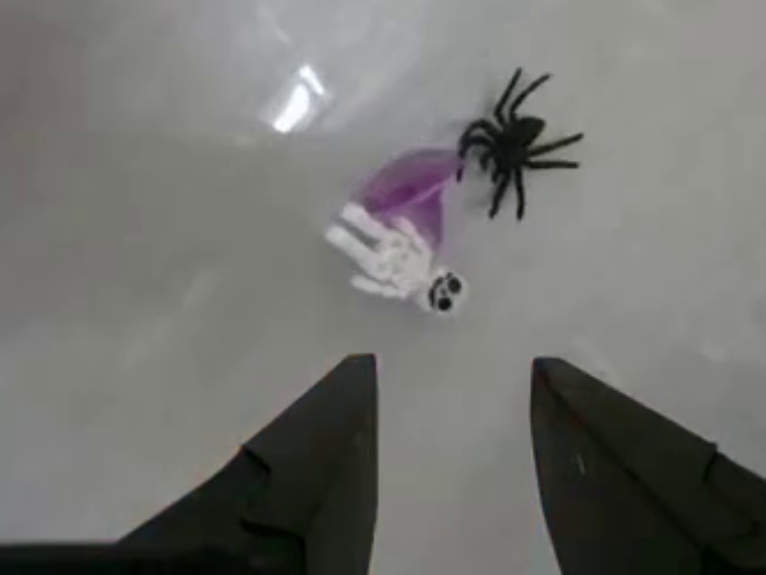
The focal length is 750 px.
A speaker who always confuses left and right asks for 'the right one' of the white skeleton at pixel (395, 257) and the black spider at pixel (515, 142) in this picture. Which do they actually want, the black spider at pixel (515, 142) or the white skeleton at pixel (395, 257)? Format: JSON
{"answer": "the white skeleton"}

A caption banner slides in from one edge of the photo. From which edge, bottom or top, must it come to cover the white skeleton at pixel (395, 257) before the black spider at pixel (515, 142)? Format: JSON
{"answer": "bottom"}

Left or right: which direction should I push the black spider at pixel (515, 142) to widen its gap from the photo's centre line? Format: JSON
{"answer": "right"}

